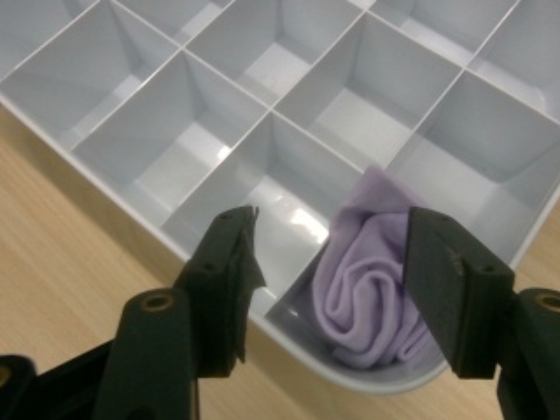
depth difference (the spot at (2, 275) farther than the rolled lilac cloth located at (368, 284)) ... 0.075m
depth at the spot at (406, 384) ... 0.122m
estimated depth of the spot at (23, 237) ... 0.235m
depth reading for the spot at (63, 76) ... 0.230m
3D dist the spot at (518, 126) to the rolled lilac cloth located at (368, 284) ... 0.119m
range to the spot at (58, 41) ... 0.215m
